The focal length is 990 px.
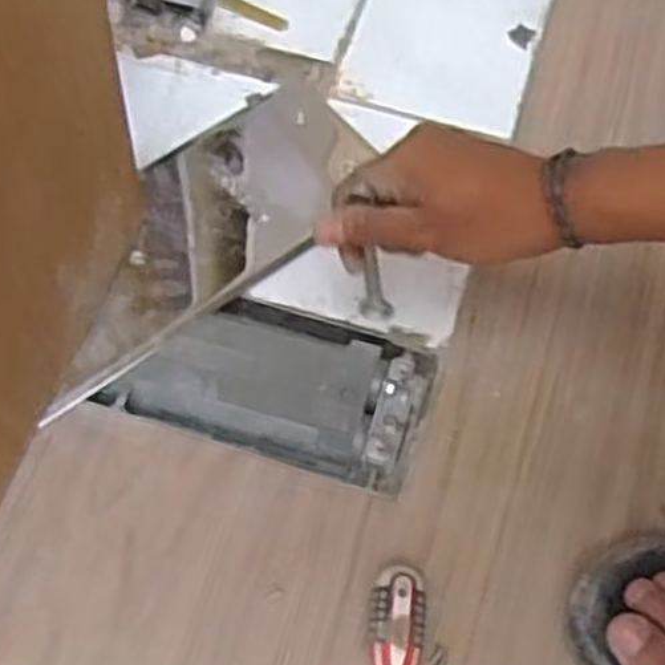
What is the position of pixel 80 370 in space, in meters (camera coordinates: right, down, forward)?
(-0.163, 0.025, 0.630)

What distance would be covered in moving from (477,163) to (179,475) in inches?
10.20

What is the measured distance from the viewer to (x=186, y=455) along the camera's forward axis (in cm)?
61.0

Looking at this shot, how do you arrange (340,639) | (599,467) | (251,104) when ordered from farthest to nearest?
1. (251,104)
2. (599,467)
3. (340,639)

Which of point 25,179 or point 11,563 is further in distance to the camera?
point 11,563

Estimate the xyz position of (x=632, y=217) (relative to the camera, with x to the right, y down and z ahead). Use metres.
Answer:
(0.139, -0.053, 0.470)

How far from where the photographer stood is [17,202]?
0.503 metres

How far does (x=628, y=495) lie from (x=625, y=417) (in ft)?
0.170

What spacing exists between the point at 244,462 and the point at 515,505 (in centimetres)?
16.8

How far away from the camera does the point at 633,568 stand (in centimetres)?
55.7

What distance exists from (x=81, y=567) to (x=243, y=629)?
0.337 ft

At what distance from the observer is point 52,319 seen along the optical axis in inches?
22.78

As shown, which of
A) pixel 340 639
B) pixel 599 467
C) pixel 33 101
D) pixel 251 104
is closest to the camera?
pixel 33 101

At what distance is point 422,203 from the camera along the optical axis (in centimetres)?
51.3

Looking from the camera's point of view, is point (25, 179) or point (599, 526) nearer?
point (25, 179)

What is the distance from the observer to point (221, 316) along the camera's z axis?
659 millimetres

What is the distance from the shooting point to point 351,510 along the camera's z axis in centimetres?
59.9

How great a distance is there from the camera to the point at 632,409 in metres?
0.637

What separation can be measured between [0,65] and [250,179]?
0.274m

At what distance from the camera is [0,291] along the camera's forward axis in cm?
51.0

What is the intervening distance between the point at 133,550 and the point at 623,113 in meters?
0.487

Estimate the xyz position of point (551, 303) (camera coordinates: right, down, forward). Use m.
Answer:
(0.149, -0.019, 0.686)

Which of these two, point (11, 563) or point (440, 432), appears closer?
point (11, 563)
